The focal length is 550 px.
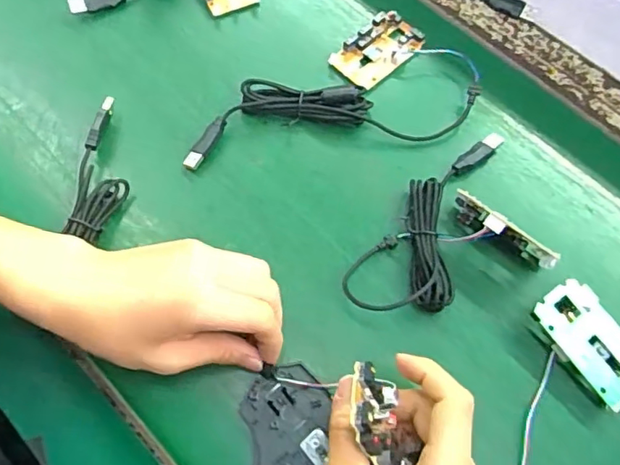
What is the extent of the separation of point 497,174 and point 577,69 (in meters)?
0.13

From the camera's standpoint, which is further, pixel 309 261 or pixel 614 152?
pixel 614 152

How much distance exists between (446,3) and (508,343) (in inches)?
12.40

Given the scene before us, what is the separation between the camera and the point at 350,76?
1.517 feet

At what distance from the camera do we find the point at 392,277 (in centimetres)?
39.1

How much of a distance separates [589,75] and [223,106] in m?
0.32

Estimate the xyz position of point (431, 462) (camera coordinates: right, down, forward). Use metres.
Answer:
(0.059, 0.112, 0.268)

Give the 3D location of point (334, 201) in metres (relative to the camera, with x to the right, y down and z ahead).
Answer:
(0.018, -0.023, 0.415)

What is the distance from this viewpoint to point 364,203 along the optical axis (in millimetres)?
414

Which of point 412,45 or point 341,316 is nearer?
point 341,316

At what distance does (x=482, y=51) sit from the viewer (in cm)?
47.7

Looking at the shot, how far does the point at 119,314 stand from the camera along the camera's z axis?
0.30 m

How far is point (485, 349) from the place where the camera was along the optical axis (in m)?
0.38

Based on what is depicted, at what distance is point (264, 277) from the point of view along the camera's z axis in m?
0.34

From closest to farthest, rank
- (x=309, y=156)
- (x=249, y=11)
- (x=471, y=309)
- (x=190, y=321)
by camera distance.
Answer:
(x=190, y=321) < (x=471, y=309) < (x=309, y=156) < (x=249, y=11)

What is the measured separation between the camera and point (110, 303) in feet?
1.00

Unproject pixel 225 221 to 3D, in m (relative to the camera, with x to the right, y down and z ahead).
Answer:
(-0.062, -0.008, 0.403)

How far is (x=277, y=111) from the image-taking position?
0.44 metres

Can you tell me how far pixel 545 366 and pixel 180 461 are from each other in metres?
0.24

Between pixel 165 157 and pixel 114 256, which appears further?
pixel 165 157

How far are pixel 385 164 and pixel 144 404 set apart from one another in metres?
0.25

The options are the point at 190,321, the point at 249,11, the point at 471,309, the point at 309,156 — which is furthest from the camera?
the point at 249,11

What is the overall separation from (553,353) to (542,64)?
257 mm
